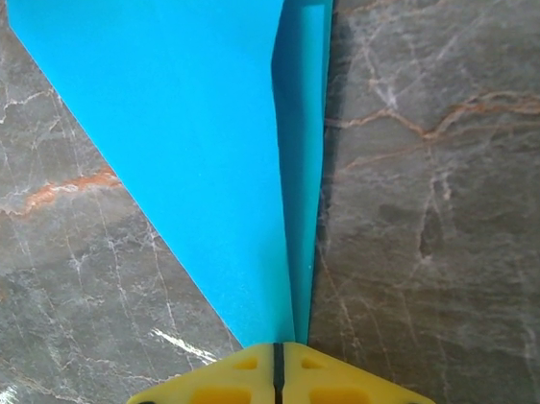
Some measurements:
Prompt: Figure out whether the paper located at x=163, y=77 lies left or right of the hand.
(A) right
(B) left
Response: (B)

Prompt: Distance from the jaw tips to the paper located at x=163, y=77 along the approach axis?
(A) 4.9 cm
(B) 9.6 cm
(C) 2.5 cm
(D) 18.8 cm
Response: (C)

Prompt: Up or down, going by the wrist camera, to point the end effector at the paper located at x=163, y=77?
(A) down
(B) up
Response: (B)

